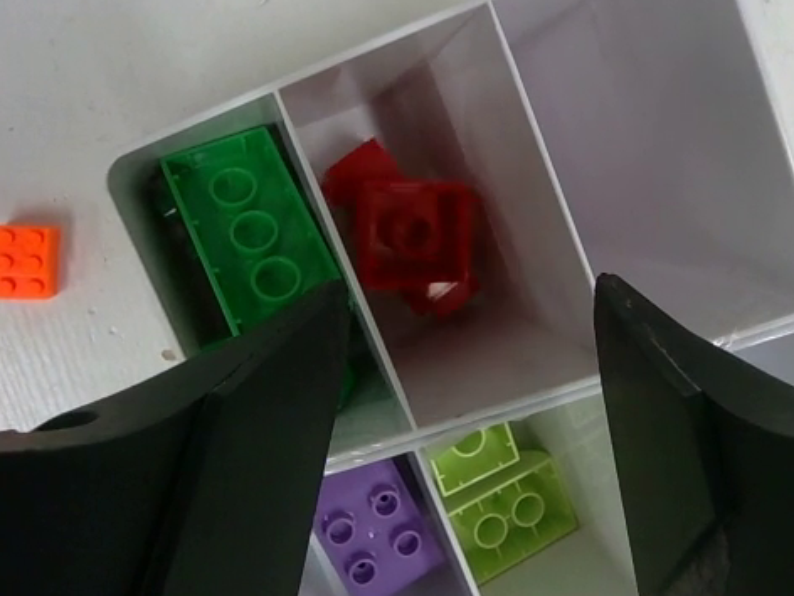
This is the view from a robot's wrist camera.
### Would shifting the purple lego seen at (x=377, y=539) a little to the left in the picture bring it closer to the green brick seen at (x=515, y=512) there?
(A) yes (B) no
B

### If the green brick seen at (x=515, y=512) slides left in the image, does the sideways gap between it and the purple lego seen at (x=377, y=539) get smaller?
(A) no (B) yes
B

